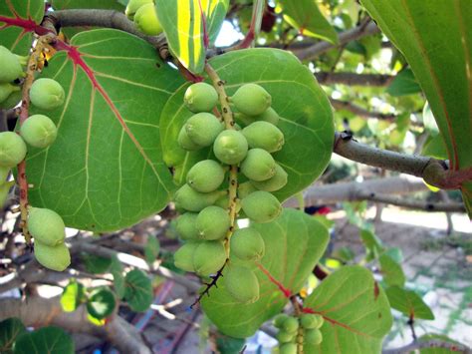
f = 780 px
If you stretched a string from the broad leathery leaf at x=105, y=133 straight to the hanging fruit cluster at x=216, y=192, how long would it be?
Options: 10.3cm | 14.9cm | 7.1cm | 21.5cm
7.1cm

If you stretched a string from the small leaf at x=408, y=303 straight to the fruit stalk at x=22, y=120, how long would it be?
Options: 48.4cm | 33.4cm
48.4cm

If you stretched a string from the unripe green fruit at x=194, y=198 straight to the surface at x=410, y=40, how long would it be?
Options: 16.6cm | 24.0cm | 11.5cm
11.5cm

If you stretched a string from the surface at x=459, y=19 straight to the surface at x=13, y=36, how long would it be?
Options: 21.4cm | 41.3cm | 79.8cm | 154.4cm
21.4cm

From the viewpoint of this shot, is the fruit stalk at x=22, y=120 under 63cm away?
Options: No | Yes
Yes

